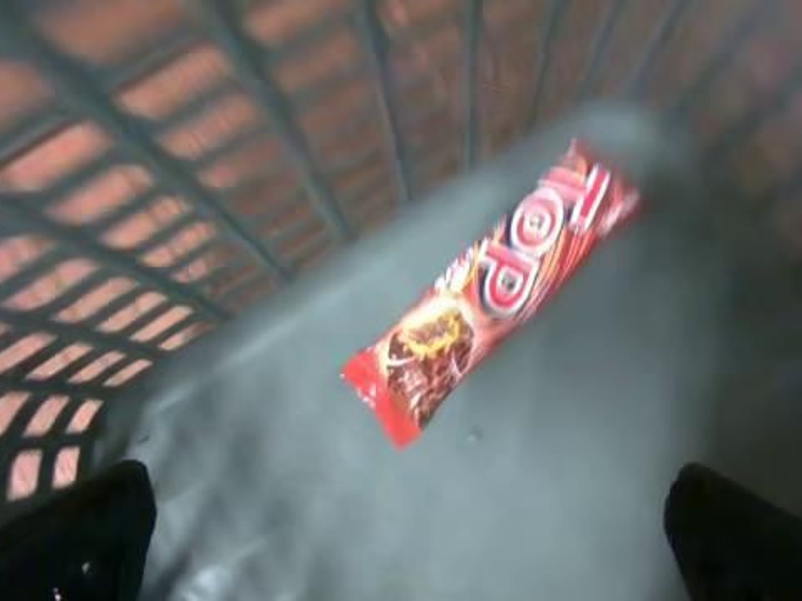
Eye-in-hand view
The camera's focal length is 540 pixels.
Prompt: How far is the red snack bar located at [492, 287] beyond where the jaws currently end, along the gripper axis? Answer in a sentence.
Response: To be level with the red snack bar located at [492, 287], the gripper must still advance 0.176 m.

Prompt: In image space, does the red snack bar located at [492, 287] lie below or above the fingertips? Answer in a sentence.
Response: The red snack bar located at [492, 287] appears above the fingertips in the camera image.

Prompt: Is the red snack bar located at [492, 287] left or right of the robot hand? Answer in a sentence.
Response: Horizontally, the red snack bar located at [492, 287] is offset from the gripper to the right.

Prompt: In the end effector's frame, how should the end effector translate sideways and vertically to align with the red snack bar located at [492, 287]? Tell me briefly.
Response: Shift 0.042 m right and 0.041 m down.

